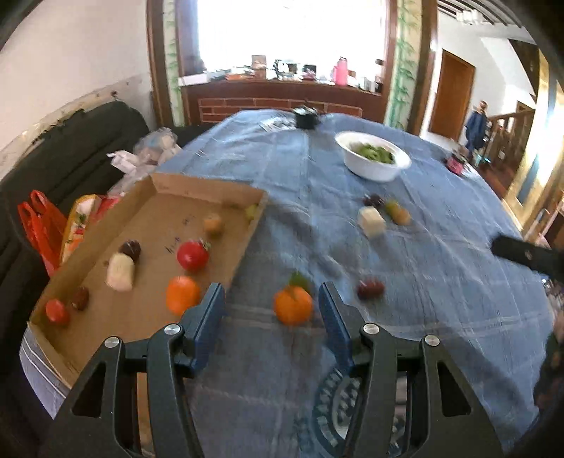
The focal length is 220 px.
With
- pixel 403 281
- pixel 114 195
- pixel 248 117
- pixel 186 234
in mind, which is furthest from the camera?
pixel 114 195

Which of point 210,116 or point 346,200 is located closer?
point 346,200

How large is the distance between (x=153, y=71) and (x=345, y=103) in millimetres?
1284

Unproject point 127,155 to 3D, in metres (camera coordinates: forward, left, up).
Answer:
(0.826, 0.685, 0.358)

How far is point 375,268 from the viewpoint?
0.231 m

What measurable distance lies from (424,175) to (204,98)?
4.146ft

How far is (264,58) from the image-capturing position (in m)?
1.019

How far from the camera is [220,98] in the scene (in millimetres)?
1094

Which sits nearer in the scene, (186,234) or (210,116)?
(186,234)

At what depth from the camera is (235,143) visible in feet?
1.520

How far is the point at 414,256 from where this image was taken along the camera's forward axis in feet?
0.798

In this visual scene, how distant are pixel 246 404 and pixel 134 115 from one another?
1.500 metres

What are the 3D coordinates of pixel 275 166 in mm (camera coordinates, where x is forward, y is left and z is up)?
(390, -7, 120)

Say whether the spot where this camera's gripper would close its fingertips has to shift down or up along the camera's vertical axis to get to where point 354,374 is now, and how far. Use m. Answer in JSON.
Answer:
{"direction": "down", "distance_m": 0.017}

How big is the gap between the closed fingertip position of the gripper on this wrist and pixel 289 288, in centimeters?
6.4

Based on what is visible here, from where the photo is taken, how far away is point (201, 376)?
148mm

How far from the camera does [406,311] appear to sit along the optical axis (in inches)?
7.46

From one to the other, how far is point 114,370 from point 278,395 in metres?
0.139

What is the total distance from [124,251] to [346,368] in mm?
246

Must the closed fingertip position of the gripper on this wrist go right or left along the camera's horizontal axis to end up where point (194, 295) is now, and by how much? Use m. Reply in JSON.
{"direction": "left", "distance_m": 0.068}

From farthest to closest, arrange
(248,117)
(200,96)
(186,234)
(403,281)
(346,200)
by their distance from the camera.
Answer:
1. (200,96)
2. (248,117)
3. (346,200)
4. (186,234)
5. (403,281)

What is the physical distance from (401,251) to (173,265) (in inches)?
11.19

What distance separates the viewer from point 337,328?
8.2cm

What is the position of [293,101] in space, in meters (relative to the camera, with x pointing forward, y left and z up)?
(1.031, -0.120, 0.702)

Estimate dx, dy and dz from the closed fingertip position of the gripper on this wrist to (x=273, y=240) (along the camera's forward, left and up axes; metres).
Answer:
(0.131, -0.002, 0.024)

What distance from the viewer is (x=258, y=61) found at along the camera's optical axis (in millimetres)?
1039

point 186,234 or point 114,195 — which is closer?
point 186,234
